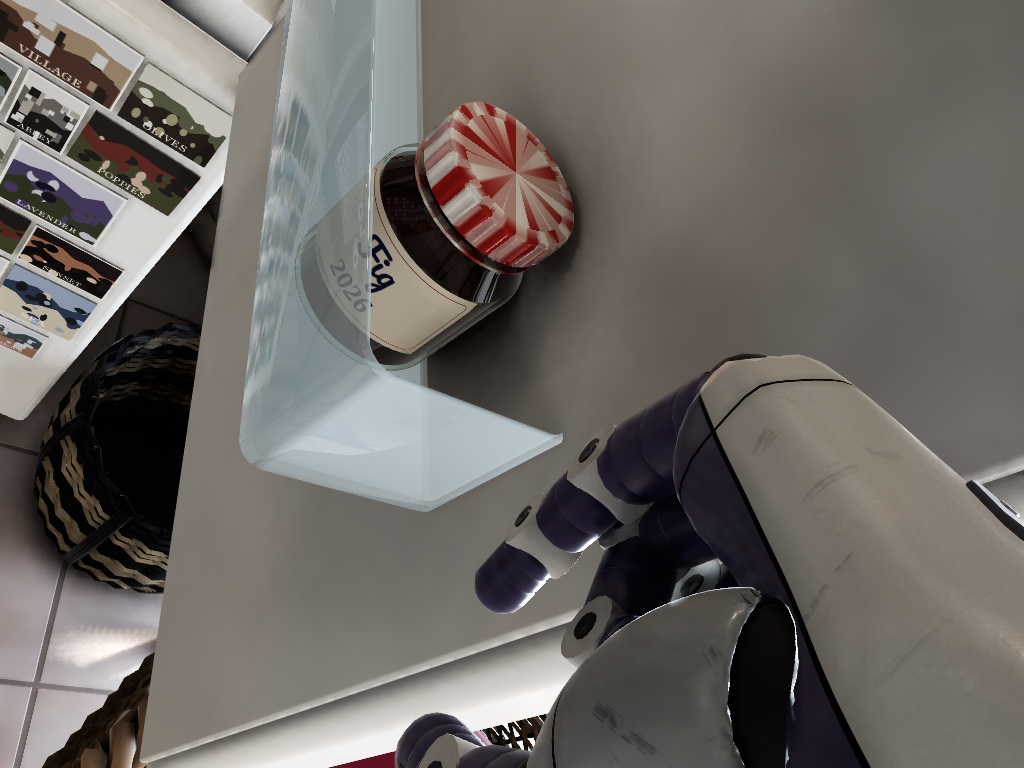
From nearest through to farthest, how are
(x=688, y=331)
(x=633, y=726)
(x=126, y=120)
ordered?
1. (x=633, y=726)
2. (x=688, y=331)
3. (x=126, y=120)

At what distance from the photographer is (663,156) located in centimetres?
29.8

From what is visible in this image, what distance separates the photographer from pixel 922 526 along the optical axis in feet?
0.299

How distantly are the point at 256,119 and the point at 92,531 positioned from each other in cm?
70.6

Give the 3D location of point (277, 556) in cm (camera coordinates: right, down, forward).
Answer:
(-11.7, 8.6, 42.2)

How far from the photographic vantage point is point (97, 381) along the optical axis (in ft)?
3.695

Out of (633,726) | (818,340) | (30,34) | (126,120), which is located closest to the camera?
(633,726)

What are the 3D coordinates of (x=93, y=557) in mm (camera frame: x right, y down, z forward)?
(-577, 239, 1167)

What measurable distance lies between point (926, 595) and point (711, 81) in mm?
247

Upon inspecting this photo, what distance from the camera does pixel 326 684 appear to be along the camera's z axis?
13.95 inches

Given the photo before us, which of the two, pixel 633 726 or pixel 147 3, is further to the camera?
pixel 147 3

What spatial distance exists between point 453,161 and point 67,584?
1220 millimetres

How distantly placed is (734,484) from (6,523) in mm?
1368

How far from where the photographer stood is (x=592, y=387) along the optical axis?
289 mm

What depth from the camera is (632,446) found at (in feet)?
0.532

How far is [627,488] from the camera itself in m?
0.169

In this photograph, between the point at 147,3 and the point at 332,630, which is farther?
the point at 147,3

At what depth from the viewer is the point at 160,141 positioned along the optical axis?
82.6cm

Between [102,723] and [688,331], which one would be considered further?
[102,723]

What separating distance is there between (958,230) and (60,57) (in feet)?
2.610

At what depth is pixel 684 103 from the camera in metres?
0.299

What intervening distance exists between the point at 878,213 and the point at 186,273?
159.0 cm

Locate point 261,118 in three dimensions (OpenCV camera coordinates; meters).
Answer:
(-0.197, -0.209, 0.664)
